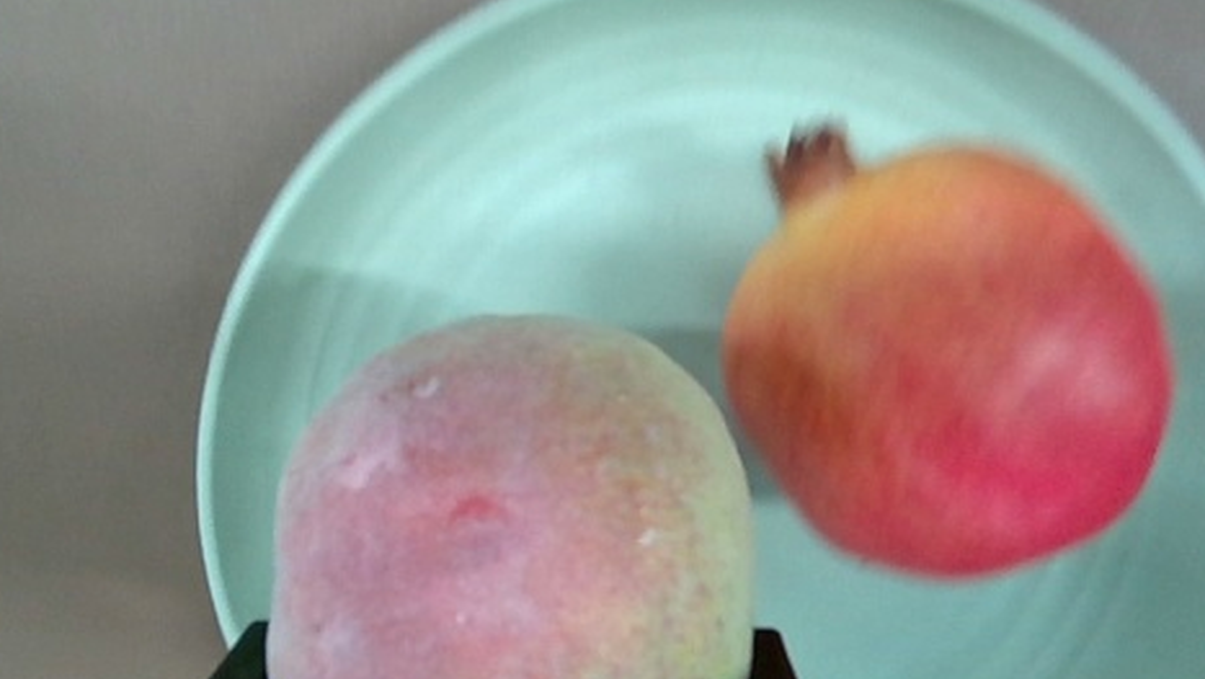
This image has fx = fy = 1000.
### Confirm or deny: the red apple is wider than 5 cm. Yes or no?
Yes

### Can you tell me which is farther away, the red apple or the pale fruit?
The red apple, I'd say.

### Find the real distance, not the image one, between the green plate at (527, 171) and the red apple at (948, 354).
Somewhere around 9.5 cm.

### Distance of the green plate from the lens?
Roughly 20.9 cm.

